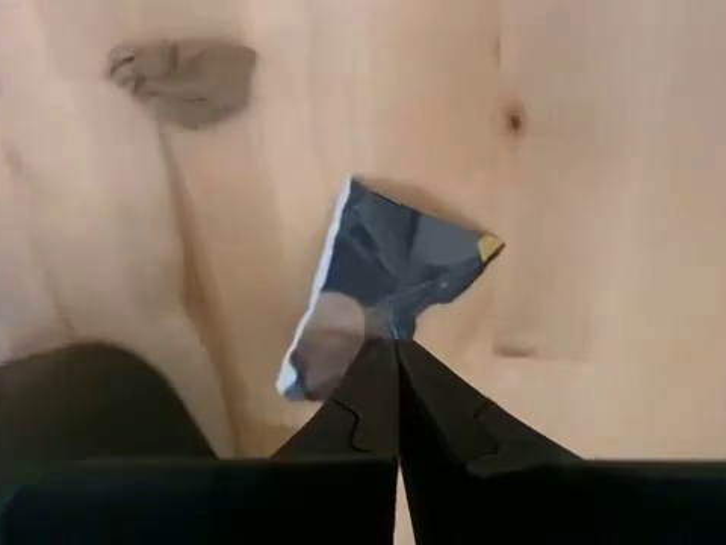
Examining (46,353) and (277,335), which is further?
(46,353)

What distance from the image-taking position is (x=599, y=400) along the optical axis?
21.1 centimetres

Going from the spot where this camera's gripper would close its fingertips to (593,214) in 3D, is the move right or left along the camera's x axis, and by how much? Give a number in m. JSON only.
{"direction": "right", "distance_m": 0.076}

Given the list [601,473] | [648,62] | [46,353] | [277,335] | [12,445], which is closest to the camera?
[601,473]

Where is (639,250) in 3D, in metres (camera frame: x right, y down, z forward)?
(0.103, -0.008, 0.183)

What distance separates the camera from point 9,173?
225mm

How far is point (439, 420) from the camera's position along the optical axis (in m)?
0.068

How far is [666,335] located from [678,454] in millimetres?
61

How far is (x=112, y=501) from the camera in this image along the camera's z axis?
0.110 feet

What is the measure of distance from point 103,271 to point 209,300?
2.21 inches

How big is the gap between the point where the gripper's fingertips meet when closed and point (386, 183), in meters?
0.099

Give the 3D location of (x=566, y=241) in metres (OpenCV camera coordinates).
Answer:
(0.077, -0.012, 0.187)

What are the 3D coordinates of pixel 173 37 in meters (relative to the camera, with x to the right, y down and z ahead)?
(-0.072, -0.090, 0.185)

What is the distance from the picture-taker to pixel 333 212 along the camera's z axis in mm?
201

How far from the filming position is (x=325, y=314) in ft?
0.659

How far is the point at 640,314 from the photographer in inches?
7.57

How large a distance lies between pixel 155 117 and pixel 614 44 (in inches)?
6.76

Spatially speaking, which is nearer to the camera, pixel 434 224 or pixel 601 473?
pixel 601 473

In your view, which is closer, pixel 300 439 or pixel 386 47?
pixel 300 439

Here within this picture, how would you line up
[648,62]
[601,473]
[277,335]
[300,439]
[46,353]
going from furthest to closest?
[46,353], [277,335], [648,62], [300,439], [601,473]

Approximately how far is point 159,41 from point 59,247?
0.115 metres

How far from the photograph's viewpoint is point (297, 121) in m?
0.189

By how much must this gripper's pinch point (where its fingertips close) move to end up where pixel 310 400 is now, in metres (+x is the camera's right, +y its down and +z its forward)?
(-0.033, 0.039, 0.115)

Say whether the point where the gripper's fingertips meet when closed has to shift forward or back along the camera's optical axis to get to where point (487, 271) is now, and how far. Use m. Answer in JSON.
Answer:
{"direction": "forward", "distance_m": 0.088}

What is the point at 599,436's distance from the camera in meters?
0.218

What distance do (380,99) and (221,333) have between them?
0.133 meters

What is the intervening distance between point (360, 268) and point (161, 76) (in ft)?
0.359
